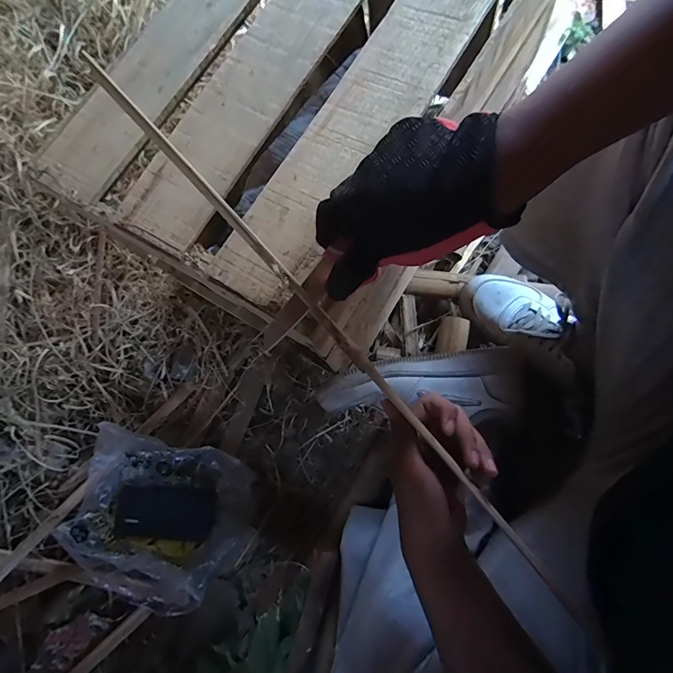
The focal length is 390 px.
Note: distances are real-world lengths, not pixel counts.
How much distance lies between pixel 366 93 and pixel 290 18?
5.13 inches

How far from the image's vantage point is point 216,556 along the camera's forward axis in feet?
2.132

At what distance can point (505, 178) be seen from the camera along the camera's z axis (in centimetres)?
23.8

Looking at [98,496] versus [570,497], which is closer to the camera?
[570,497]

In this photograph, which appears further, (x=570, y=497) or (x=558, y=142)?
(x=570, y=497)

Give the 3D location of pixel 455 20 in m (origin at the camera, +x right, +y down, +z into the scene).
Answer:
(0.117, -0.312, 0.386)

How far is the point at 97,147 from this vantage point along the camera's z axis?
16.04 inches

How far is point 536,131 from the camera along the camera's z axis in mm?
226

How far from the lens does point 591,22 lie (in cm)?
84.9

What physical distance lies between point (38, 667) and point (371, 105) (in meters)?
0.938

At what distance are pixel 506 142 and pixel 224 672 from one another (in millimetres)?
733

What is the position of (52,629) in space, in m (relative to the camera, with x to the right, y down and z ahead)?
(-0.456, 0.470, 0.626)

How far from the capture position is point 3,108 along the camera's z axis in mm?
676

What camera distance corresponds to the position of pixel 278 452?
0.696m

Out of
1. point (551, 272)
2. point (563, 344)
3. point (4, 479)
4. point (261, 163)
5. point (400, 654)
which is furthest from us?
point (4, 479)

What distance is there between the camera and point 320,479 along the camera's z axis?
2.201 feet

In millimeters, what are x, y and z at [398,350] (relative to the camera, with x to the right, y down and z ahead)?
(108, 25, 686)

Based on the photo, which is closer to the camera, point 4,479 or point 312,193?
point 312,193

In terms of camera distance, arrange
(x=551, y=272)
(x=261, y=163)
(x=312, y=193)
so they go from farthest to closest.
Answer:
(x=261, y=163)
(x=551, y=272)
(x=312, y=193)

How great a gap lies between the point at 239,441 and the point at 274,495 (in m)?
0.111

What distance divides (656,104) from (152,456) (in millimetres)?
740

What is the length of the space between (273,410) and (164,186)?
0.423m

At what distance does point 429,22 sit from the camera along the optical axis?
1.283 feet
